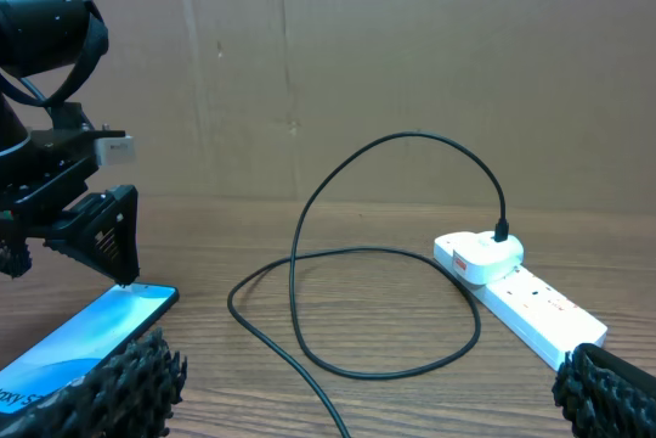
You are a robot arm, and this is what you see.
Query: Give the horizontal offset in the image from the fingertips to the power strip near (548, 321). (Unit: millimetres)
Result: right: 145
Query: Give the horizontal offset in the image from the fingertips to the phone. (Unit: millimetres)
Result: left: 249
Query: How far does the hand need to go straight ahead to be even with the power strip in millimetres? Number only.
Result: 202
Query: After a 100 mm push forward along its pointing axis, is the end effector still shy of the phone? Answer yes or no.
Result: yes
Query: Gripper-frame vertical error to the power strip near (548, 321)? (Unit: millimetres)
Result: down: 153
